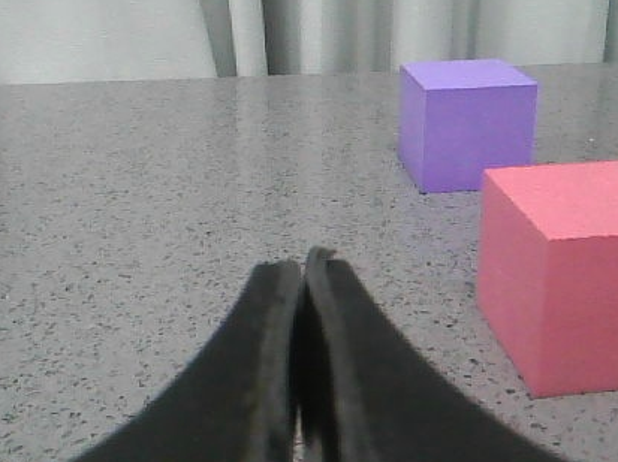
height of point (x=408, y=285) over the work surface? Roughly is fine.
0 inches
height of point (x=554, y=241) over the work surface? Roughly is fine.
2 inches
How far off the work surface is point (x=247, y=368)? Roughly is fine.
4 inches
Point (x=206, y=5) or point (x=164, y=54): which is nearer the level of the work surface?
point (x=164, y=54)
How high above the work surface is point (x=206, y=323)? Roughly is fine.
0 inches
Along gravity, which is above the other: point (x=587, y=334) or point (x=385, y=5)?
point (x=385, y=5)
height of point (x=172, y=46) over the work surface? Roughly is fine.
1 inch
